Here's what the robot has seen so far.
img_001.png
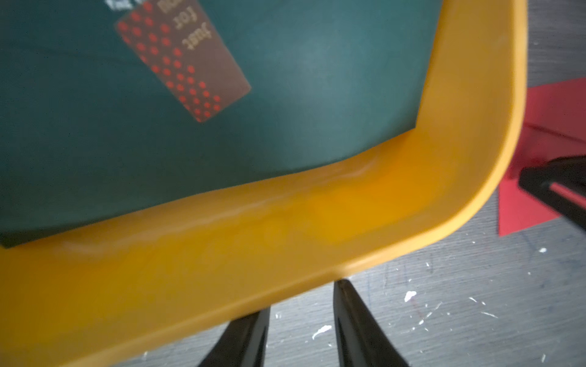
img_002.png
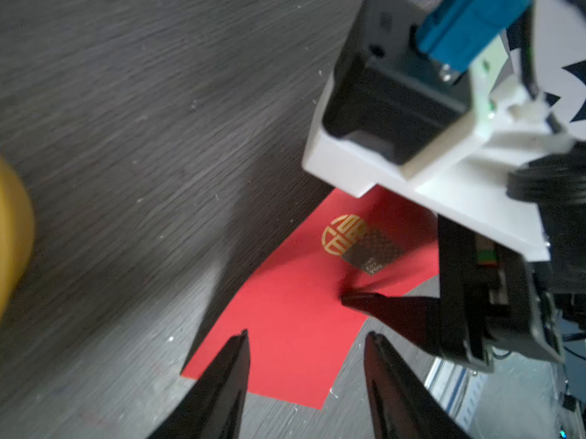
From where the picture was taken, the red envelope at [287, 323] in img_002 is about 15.8 centimeters away.
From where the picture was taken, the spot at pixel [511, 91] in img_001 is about 6.6 centimeters away.
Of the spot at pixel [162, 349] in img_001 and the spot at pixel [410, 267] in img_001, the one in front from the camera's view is the spot at pixel [162, 349] in img_001.
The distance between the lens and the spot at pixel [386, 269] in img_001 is 15.6 centimeters.
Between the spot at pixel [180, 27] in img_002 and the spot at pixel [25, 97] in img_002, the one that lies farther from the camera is the spot at pixel [180, 27] in img_002.
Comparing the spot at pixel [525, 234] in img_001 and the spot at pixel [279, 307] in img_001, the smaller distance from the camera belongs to the spot at pixel [279, 307] in img_001.
